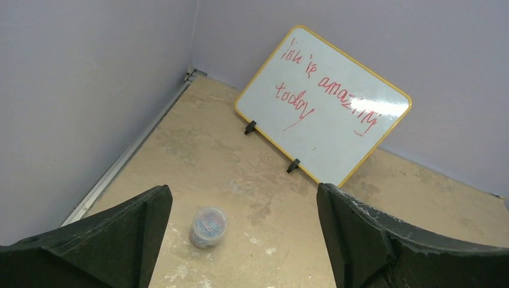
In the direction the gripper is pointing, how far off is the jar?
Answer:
Around 11.6 cm forward.
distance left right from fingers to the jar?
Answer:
Roughly 8.0 cm to the left for the jar.
